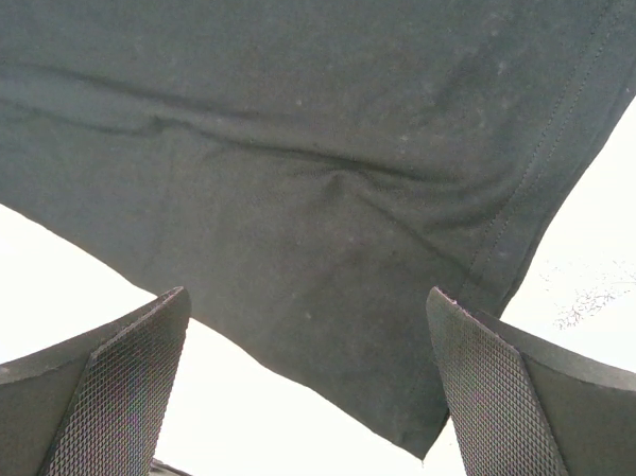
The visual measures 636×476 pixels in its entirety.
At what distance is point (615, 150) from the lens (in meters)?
0.177

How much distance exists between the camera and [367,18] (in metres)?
0.204

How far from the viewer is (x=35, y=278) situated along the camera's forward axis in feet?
1.079

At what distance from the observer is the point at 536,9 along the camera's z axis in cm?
17.9

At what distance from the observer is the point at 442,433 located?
228 mm

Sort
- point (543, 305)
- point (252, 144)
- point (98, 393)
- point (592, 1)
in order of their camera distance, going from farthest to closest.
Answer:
point (252, 144)
point (543, 305)
point (592, 1)
point (98, 393)

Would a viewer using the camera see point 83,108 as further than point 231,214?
Yes

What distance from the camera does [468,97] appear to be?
19.4 cm

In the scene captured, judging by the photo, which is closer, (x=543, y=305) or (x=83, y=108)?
(x=543, y=305)

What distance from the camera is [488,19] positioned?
0.186 meters

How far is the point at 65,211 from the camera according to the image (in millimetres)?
303

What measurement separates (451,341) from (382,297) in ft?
0.341

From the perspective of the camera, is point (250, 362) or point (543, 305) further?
point (250, 362)

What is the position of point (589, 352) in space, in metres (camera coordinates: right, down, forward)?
(0.127, 0.054, 0.194)

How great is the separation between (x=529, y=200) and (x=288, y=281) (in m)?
0.133

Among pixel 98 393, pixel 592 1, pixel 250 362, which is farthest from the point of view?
pixel 250 362

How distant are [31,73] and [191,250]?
0.176 meters

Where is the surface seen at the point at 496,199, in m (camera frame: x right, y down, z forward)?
(0.084, -0.018, 0.197)

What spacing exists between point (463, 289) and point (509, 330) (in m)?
0.111

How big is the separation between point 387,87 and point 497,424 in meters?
0.163

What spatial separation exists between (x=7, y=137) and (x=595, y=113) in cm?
37.9

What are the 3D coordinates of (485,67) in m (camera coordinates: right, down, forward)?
(0.076, -0.077, 0.190)

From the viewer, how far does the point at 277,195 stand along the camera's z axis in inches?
9.38
